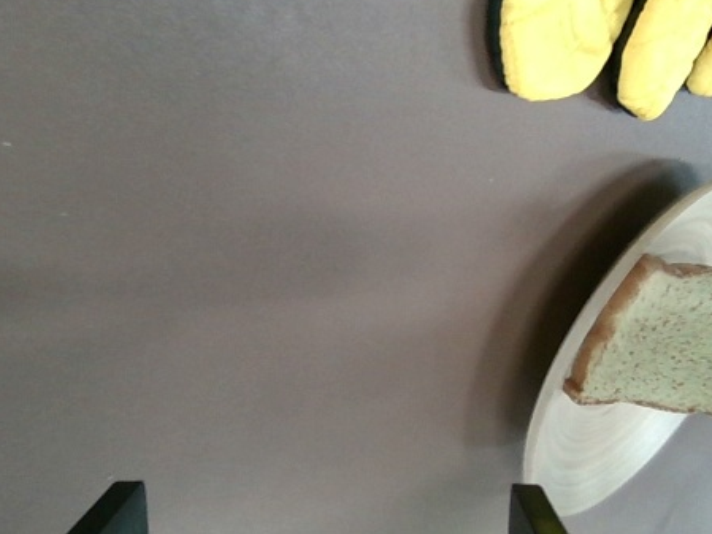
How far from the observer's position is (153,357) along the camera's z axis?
0.251 metres

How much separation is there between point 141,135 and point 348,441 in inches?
8.40

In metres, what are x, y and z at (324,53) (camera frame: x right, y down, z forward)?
(-0.012, -0.083, 0.241)

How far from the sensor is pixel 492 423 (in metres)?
0.446

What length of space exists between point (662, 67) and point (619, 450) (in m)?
0.372

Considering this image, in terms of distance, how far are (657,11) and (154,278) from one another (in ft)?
0.895

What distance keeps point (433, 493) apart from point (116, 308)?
292 mm

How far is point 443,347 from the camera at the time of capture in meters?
0.369

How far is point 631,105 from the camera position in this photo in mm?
343

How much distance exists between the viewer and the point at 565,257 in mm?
408

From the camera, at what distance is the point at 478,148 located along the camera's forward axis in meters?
0.314

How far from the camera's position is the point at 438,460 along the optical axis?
1.386 ft

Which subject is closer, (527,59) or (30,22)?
(30,22)

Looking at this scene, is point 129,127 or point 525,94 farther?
point 525,94

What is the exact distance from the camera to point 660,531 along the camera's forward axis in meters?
0.908

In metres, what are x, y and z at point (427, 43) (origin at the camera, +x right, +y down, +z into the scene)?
(0.031, -0.097, 0.268)

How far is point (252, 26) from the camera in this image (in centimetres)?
22.0

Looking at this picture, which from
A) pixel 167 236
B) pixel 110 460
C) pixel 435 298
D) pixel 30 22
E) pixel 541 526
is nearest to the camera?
pixel 541 526

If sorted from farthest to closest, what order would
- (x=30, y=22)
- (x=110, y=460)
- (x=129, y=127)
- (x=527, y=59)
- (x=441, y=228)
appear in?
(x=441, y=228)
(x=527, y=59)
(x=110, y=460)
(x=129, y=127)
(x=30, y=22)

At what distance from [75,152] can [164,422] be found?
12.4cm

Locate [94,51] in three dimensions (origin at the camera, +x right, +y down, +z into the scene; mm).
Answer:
(-81, -67, 193)

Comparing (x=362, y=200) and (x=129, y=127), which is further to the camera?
(x=362, y=200)

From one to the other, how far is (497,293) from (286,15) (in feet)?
0.717
